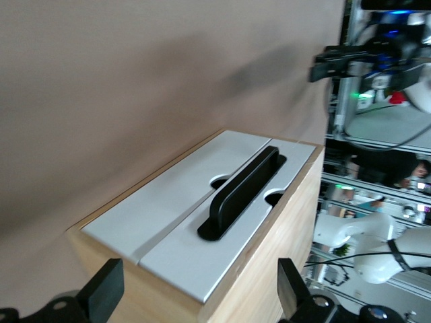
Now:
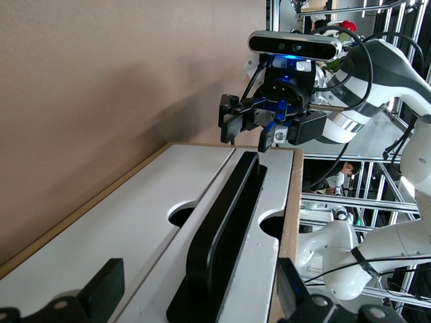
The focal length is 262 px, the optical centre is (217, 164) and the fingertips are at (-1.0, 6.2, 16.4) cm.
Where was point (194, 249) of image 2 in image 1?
[215, 201]
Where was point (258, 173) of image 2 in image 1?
[277, 161]
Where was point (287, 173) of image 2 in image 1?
[301, 164]
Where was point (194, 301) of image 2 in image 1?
[211, 228]
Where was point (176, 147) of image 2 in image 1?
[228, 132]
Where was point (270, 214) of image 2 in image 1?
[274, 191]
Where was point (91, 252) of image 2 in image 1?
[164, 195]
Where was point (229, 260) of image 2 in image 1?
[238, 212]
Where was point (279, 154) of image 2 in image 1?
[302, 148]
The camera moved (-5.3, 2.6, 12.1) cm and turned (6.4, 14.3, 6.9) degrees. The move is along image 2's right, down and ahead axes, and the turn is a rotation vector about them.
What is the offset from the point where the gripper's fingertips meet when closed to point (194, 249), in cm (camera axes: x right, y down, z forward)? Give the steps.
In image 1: (215, 201)
Lens distortion: small
With the camera's turn undone = (215, 201) rotated by (-6.4, -14.3, -6.9) degrees = (154, 237)
Parallax in x = 154 − 194 = -40 px
Pixels from centre = 154 − 217 = -63 px
Depth = (focal length × move right − pixels from centre × move ahead) / parallax = (262 × (-5.3) − (-63) × 12.1) / (-40) = (-1388.6 − (-762.3)) / (-40) = -626.3 / (-40) = 15.7 cm
Right of the camera = (x − centre x) × depth / focal length = (194 − 217) × 15.7 / 262 = -1.4 cm
Down from the camera = (y − centre y) × depth / focal length = (249 − 164) × 15.7 / 262 = 5.1 cm
From the fingertips = (right, down, depth) − fingertips = (-1.4, 5.1, 15.7) − (-1.0, 6.2, 16.4) = (-0.4, -1.1, -0.7) cm
Would the fingertips close on that exact spot? maybe
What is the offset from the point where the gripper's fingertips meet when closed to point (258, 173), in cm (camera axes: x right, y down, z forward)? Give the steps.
In image 1: (277, 161)
Lens distortion: small
With the camera's turn undone = (277, 161) rotated by (-6.4, -14.3, -6.9) degrees = (212, 187)
Parallax in x = 212 − 258 = -46 px
Pixels from centre = 212 − 217 = -5 px
Depth = (focal length × move right − pixels from centre × move ahead) / parallax = (262 × (-5.3) − (-5) × 12.1) / (-46) = (-1388.6 − (-60.5)) / (-46) = -1328.1 / (-46) = 28.9 cm
Right of the camera = (x − centre x) × depth / focal length = (258 − 217) × 28.9 / 262 = 4.5 cm
Down from the camera = (y − centre y) × depth / focal length = (173 − 164) × 28.9 / 262 = 1.0 cm
From the fingertips = (right, down, depth) − fingertips = (4.5, 1.0, 28.9) − (-1.0, 6.2, 16.4) = (5.5, -5.2, 12.5) cm
Would the fingertips close on that exact spot? no
